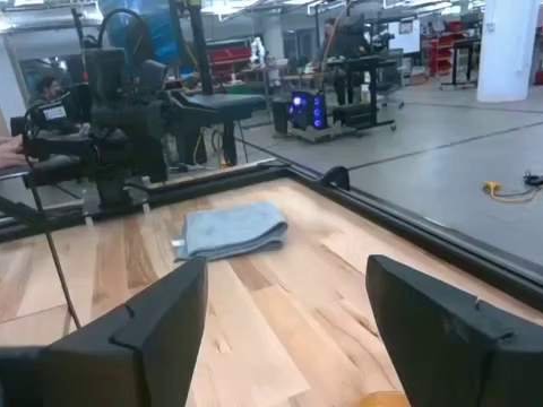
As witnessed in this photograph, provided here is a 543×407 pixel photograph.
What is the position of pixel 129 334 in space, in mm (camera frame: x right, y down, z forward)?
(-24, 22, 61)

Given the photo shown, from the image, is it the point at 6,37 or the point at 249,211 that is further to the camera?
the point at 6,37

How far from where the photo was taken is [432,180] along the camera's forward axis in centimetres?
312.0

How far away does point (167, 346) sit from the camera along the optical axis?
2.75 inches

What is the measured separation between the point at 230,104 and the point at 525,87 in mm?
5098

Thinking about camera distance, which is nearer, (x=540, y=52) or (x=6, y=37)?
(x=6, y=37)

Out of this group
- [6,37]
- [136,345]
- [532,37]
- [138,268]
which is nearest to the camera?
[136,345]

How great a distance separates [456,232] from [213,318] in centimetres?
224.8

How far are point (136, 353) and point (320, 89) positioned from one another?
4.805 meters

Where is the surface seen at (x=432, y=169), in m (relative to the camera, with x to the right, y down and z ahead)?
(1.444, -0.310, 3.370)

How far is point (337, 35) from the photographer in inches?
180.09

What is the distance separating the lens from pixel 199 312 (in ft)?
0.302

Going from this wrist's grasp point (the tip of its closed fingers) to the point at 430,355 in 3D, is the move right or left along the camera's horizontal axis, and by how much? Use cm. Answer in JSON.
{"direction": "right", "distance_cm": 2.8}

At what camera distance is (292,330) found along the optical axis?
0.358 m

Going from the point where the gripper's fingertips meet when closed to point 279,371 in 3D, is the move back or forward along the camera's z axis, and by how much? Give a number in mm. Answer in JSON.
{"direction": "forward", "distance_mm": 201}

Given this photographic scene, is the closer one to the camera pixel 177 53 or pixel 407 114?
pixel 177 53

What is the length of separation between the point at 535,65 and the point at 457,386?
668.5 cm

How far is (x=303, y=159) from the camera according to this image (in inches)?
158.69

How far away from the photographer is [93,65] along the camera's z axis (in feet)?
1.880

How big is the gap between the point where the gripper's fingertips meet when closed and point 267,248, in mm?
412

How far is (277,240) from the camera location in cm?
51.7

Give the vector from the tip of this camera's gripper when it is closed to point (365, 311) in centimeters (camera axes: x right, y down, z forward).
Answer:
(9.0, 9.0, 26.4)

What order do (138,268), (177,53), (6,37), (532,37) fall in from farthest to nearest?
(532,37) → (6,37) → (177,53) → (138,268)

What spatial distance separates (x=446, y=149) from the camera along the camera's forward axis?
3842 mm

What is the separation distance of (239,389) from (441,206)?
8.720 ft

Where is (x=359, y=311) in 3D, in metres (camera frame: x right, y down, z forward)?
(0.088, 0.109, 0.374)

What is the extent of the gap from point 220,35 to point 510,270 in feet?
17.348
